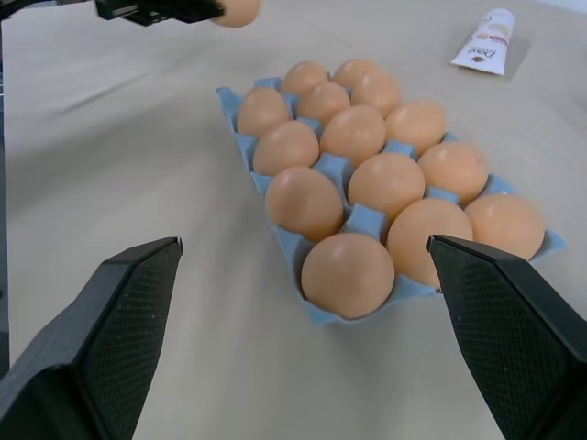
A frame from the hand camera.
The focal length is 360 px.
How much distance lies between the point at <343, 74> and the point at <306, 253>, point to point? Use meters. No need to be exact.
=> Somewhere around 0.20 m.
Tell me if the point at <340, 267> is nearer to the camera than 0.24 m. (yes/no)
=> Yes
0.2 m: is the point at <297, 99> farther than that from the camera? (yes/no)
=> Yes
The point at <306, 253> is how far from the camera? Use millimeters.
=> Roughly 186 mm.
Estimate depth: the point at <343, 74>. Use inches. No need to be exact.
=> Depth: 13 in.
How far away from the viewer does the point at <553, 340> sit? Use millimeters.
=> Roughly 58 mm from the viewpoint.
